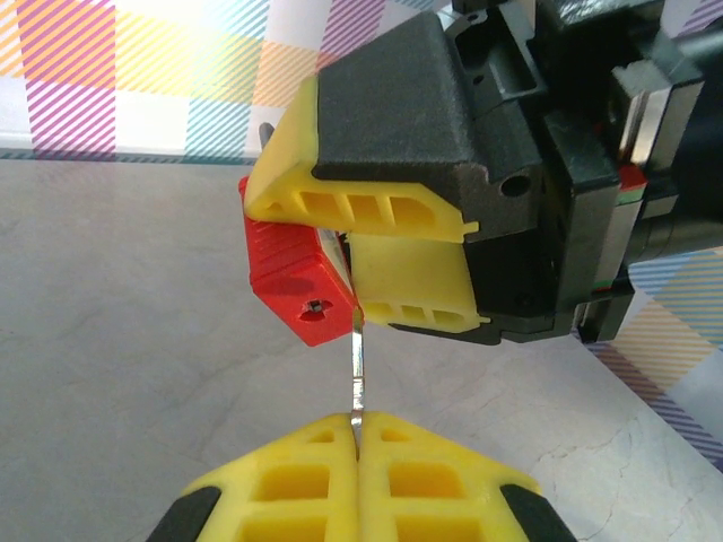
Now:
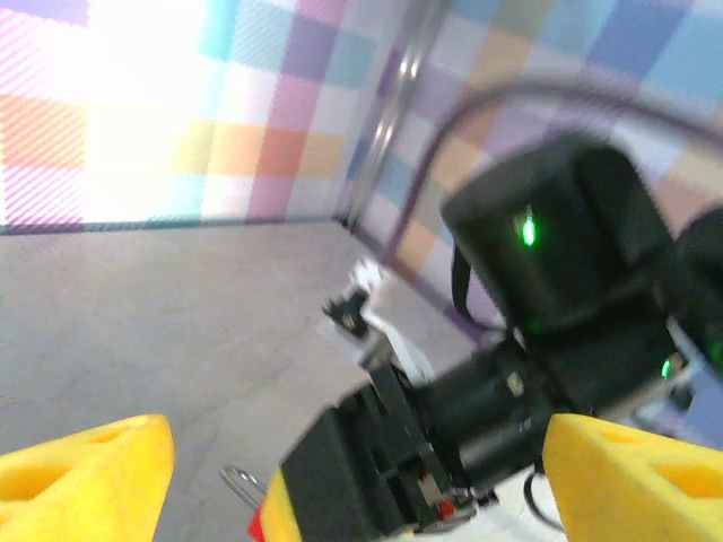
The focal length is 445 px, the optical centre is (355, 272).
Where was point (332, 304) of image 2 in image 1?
moved
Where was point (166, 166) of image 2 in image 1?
[206, 92]
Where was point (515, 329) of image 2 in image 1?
moved
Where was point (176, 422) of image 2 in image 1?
[195, 375]
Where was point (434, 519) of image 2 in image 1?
moved
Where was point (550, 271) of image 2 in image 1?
moved
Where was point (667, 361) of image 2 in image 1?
moved
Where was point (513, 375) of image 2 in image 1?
moved
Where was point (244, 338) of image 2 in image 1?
hidden
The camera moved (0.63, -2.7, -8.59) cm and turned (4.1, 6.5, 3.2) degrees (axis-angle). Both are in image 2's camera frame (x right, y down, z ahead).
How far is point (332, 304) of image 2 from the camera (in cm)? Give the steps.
Match in image 1: it moved, so can't triangulate
Depth ~ 25.2 cm
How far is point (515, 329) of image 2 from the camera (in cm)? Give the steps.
Match in image 1: it moved, so can't triangulate
Depth ~ 18.6 cm
